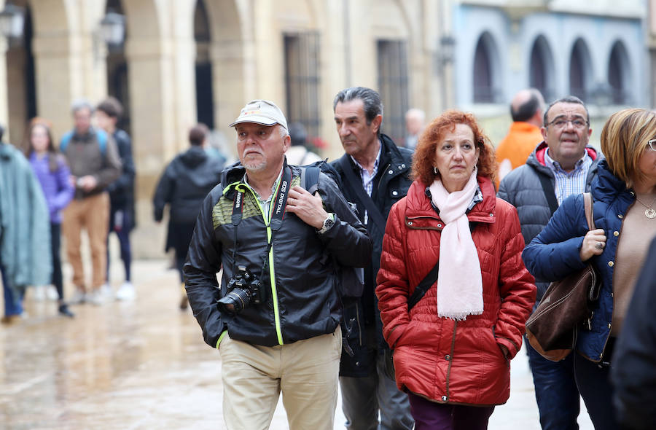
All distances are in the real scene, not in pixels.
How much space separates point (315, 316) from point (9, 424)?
5060 mm

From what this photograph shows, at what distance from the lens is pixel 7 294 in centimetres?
2054

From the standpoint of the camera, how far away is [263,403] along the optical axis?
27.8ft

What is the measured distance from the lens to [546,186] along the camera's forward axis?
1062 cm

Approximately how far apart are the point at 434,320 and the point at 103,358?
894 centimetres

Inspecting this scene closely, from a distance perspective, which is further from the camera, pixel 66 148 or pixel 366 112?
pixel 66 148

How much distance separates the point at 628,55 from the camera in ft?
226

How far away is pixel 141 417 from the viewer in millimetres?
13098

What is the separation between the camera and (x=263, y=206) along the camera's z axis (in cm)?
846

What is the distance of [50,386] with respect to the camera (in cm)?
1508

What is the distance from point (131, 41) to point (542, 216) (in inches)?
951

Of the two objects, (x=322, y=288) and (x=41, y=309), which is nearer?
(x=322, y=288)

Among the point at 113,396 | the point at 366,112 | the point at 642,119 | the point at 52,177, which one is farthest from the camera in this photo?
the point at 52,177

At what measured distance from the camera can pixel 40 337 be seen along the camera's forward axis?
19.1m

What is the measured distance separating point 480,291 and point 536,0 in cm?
4938

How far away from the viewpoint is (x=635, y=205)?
8041mm

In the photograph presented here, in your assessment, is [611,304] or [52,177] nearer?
[611,304]

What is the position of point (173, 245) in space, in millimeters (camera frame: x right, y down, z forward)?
(-1550, 311, 21199)

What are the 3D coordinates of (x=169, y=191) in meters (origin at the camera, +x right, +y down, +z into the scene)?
(-1.58, -0.24, 20.96)

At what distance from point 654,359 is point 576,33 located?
5915 centimetres

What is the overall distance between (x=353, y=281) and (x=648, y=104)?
6399cm

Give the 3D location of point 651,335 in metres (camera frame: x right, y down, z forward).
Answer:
(0.74, 0.28, 4.82)

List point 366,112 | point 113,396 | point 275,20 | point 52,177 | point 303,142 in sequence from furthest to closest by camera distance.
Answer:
point 275,20
point 52,177
point 303,142
point 113,396
point 366,112
